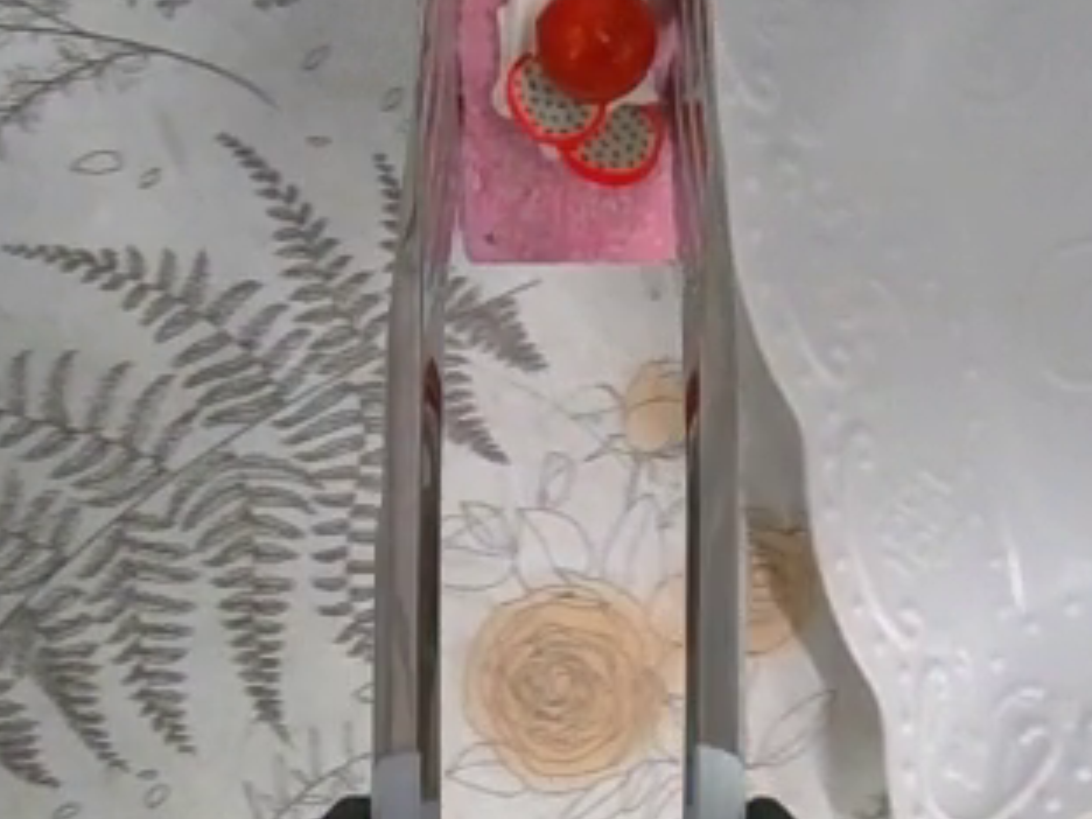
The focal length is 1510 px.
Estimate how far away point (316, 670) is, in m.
0.288
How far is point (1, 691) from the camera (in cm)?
27.8
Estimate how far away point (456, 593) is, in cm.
29.1
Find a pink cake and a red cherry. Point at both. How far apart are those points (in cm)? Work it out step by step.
Pink cake: at (537, 215), depth ≈ 16.3 cm
Red cherry: at (600, 29), depth ≈ 14.6 cm
Gap in the image plane ≈ 1.5 cm
Depth gap = 16.3 − 14.6 = 1.7 cm
Straight-line distance = √(gap in the image plane² + depth gap²) = √(1.5² + 1.7²) = 2.3 cm
